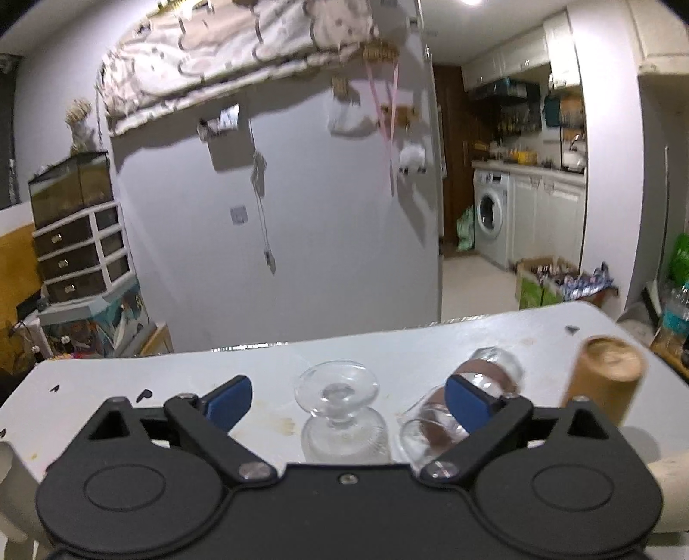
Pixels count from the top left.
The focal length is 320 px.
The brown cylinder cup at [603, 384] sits 7.0 inches from the camera.
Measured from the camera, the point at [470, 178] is 112.8 inches away.
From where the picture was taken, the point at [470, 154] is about 109.5 inches away.
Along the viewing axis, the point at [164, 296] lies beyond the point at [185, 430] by 38.9 inches.
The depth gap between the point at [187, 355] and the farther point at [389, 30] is 10.3 inches.
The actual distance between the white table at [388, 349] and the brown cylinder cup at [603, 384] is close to 11.8 inches.
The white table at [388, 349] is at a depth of 17.5 inches.
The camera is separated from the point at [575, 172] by 56.7 inches.
